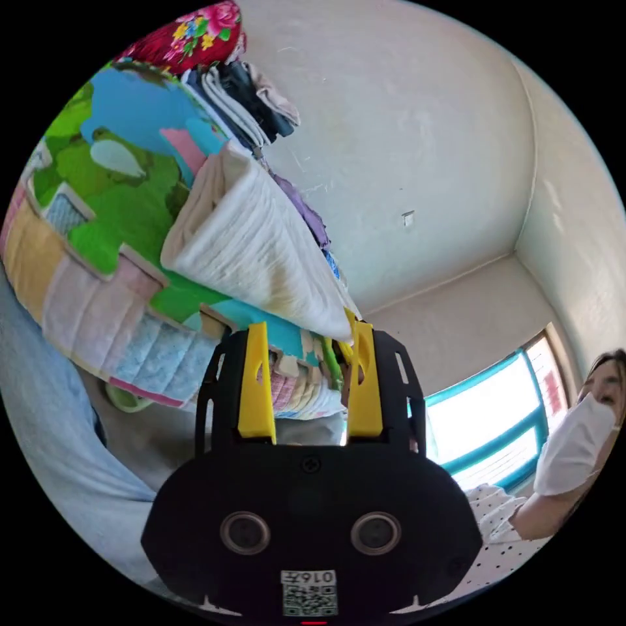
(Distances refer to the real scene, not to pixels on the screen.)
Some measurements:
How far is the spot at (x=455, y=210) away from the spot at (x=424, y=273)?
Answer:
87 cm
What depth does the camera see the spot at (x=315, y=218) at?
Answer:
102 cm
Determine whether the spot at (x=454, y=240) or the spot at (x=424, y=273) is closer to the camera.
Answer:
the spot at (x=454, y=240)
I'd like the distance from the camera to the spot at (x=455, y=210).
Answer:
128 cm
